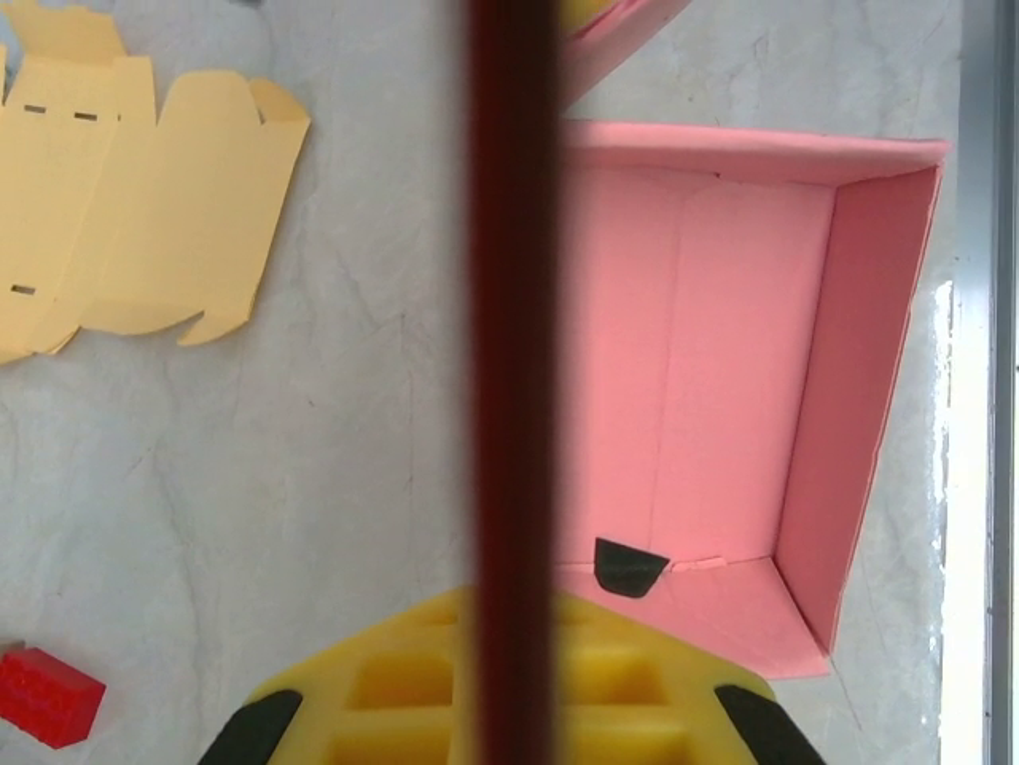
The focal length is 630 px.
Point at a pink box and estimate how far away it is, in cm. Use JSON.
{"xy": [741, 266], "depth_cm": 18.4}
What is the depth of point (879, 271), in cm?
16.4
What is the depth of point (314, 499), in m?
0.36
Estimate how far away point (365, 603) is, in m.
0.34
